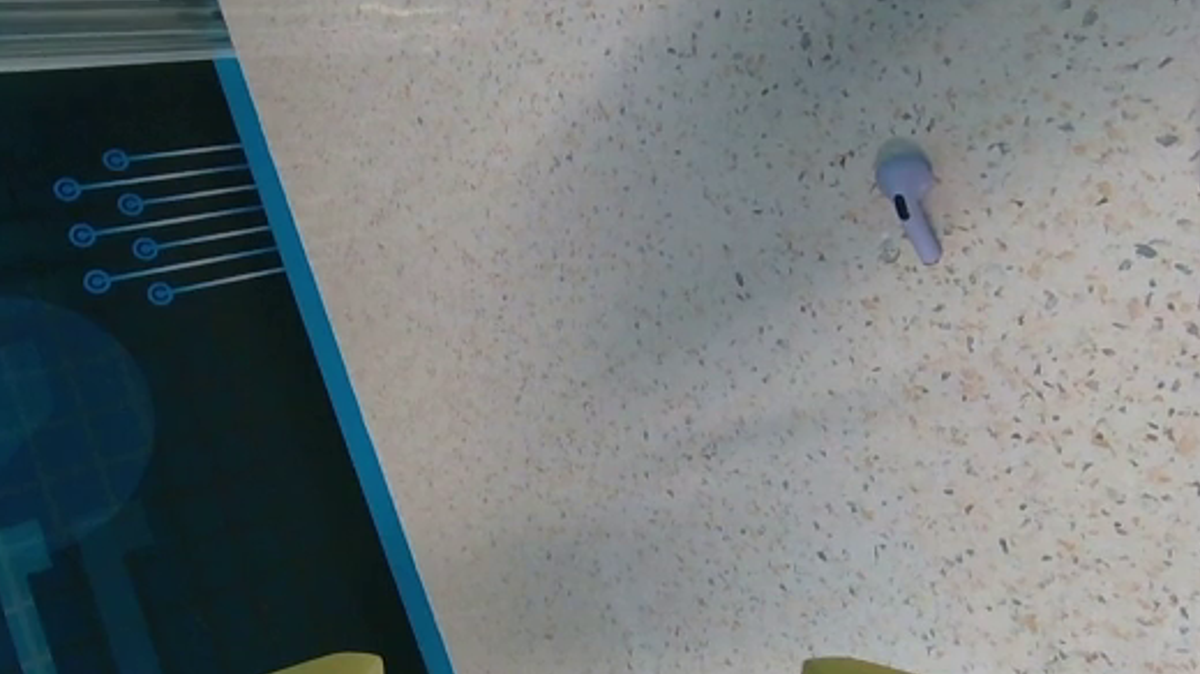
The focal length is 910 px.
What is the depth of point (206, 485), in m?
0.662
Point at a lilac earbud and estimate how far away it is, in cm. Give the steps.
Pixel: (901, 171)
Edge pixels: (901, 152), (918, 257)
Span in the image = √((918 − 901)² + (257 − 152)²) = 106 px
Real span ≈ 3.0 cm
Distance from the camera = focal length × real span / span in the image = 910 × 3.0 / 106 = 25.8 cm
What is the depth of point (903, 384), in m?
0.284
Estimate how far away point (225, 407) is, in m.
0.684
